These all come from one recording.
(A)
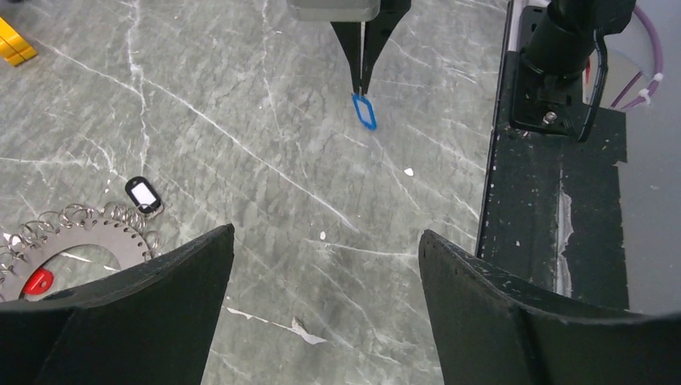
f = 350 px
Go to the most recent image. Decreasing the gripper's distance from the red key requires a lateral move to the left.
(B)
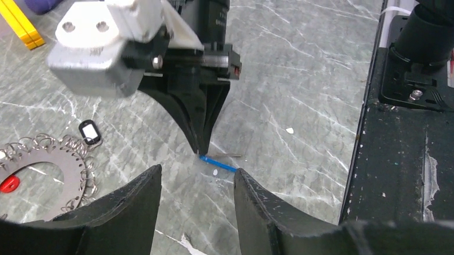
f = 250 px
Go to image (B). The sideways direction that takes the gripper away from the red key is right.
